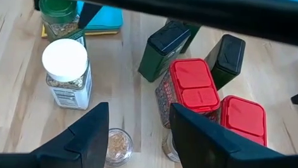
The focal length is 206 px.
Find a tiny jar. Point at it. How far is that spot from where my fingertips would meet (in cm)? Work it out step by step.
Where the fingertips would meet: pixel (139, 110), depth ≈ 10.9 cm
Tiny jar: pixel (117, 146), depth ≈ 21.7 cm
Forward = object depth - fingertip depth = 21.7 - 10.9 = 10.8 cm
Right of the fingertips ≈ -1.3 cm
Down from the fingertips ≈ 5.7 cm
Straight-line distance = sqrt(forward^2 + right^2 + down^2) = sqrt(10.8^2 + (-1.3)^2 + 5.7^2) = 12.3 cm
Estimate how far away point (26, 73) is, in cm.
31.6
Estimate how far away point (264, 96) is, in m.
0.327
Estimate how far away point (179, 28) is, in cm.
27.1
